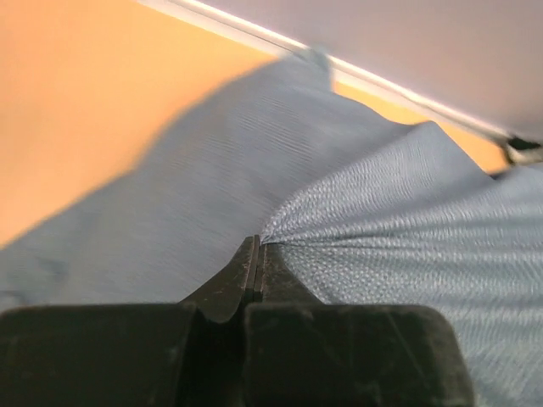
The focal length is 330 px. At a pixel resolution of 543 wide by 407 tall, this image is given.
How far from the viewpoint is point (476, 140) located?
1.747 feet

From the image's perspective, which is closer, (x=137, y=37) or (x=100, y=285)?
(x=100, y=285)

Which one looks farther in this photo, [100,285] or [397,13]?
[397,13]

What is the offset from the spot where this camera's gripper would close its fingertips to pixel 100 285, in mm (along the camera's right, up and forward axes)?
(-138, -48, 124)

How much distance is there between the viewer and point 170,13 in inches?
16.19

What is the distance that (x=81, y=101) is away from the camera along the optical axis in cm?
35.8

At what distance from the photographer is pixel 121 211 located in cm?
32.0

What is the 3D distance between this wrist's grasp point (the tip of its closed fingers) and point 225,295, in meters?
0.066

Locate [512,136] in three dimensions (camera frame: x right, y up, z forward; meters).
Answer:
(0.401, 0.121, 0.551)

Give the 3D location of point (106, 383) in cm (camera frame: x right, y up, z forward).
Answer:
(-1.5, -1.6, 3.0)

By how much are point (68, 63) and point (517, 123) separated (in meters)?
0.635

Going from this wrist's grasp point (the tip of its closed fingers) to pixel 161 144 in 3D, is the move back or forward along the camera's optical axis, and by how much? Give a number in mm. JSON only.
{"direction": "forward", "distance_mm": 217}

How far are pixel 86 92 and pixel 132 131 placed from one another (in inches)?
2.52

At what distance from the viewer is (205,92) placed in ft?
1.323

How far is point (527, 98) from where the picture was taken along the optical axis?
469 millimetres

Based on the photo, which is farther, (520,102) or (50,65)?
(520,102)

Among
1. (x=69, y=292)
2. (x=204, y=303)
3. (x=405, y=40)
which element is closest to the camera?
(x=204, y=303)

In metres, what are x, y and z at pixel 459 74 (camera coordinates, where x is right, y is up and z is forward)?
(0.257, 0.186, 0.454)

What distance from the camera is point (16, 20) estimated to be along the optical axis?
0.355 metres

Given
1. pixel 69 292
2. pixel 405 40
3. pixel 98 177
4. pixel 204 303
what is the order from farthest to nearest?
pixel 405 40
pixel 98 177
pixel 69 292
pixel 204 303

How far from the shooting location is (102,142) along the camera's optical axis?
35.6 cm

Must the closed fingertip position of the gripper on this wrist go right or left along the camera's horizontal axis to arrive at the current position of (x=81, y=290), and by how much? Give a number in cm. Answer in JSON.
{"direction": "left", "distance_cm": 15.3}

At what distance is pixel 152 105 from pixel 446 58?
38.2 cm

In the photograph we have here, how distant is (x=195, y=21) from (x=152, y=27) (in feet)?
0.182

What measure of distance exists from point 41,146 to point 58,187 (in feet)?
0.155

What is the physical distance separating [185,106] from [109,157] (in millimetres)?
104

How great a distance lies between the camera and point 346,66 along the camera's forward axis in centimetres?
48.1
